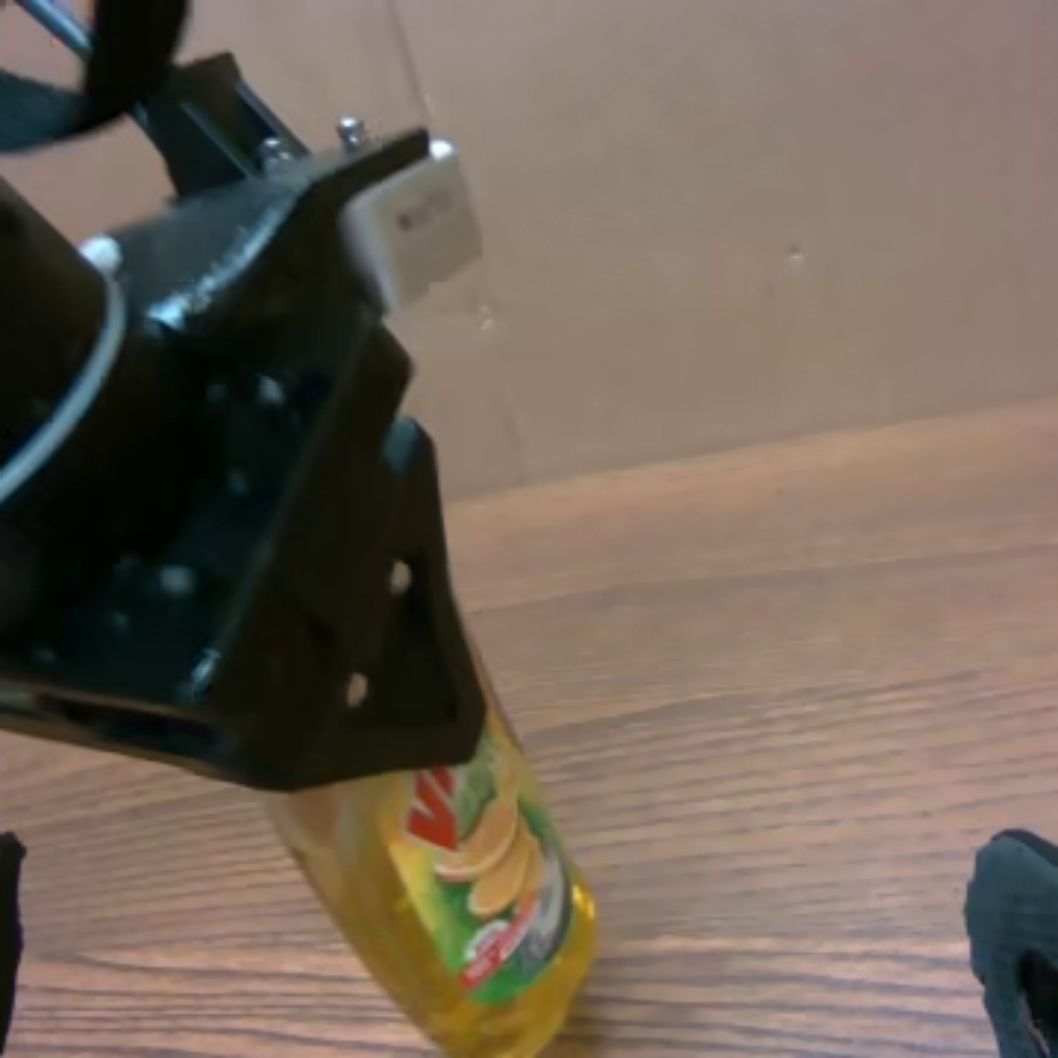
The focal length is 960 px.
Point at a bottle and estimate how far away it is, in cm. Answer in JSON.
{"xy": [427, 850], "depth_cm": 19.9}
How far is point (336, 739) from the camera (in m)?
0.15
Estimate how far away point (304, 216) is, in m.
0.15
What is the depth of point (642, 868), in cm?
33.1
